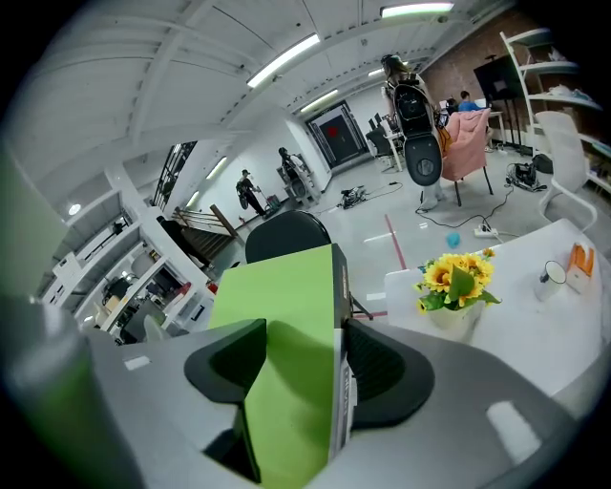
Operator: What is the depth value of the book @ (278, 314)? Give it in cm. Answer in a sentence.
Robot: The depth of the book @ (278, 314) is 11.3 centimeters.
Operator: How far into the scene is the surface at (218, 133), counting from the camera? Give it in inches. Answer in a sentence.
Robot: Relative to the camera, the surface at (218, 133) sits at a depth of 91.7 inches.
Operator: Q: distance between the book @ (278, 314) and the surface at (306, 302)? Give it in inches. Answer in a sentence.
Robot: Going straight from the book @ (278, 314) to the surface at (306, 302) covers 1.1 inches.
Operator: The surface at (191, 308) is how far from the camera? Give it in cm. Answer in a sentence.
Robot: The estimated depth of the surface at (191, 308) from the camera is 113.7 centimeters.
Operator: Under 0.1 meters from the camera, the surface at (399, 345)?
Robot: Yep.
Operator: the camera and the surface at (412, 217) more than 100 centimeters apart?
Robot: Yep.
